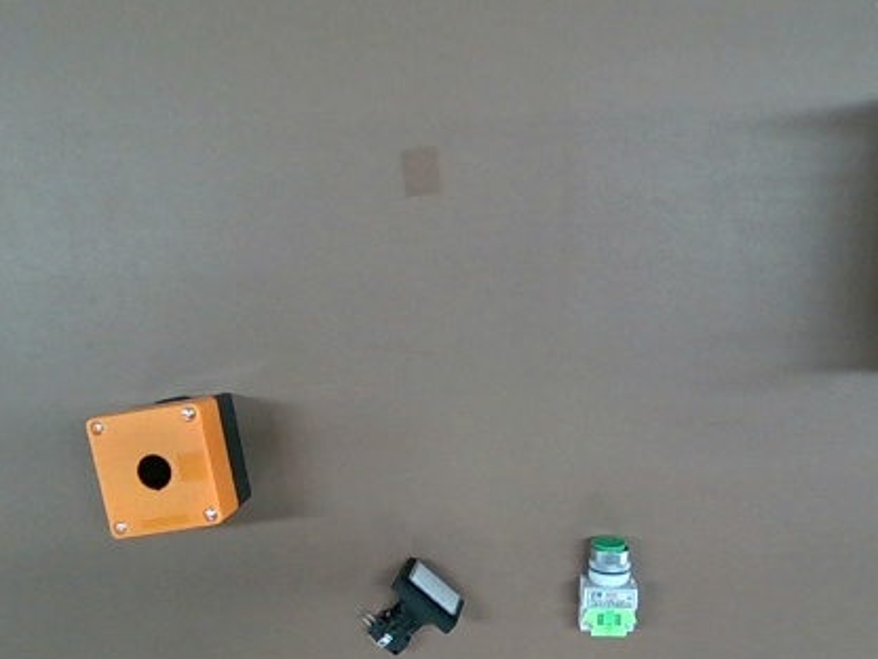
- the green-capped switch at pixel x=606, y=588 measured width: 4.0cm.
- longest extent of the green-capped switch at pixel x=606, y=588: 6.7cm.
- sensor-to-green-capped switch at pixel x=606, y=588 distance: 55.3cm.
